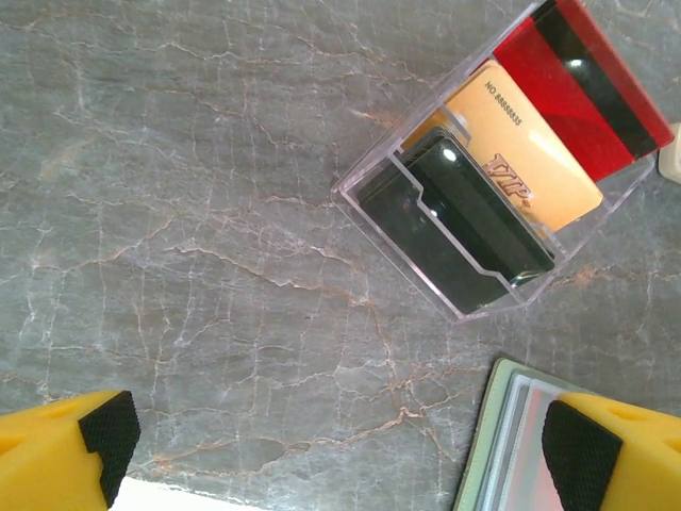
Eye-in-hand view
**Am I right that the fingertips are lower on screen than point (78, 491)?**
no

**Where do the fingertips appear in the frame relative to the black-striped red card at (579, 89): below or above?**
below

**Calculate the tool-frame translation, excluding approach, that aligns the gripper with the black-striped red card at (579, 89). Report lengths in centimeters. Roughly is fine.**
right by 11 cm; up by 6 cm

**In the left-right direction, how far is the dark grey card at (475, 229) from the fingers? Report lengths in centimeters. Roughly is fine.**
right by 7 cm

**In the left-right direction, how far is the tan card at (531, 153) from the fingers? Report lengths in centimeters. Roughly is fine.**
right by 9 cm

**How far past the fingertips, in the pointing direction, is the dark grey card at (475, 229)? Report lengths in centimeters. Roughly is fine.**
~12 cm

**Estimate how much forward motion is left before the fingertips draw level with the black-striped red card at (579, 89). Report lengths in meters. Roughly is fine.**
~0.15 m

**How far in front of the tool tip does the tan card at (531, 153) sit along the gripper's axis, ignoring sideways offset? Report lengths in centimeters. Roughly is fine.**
~13 cm

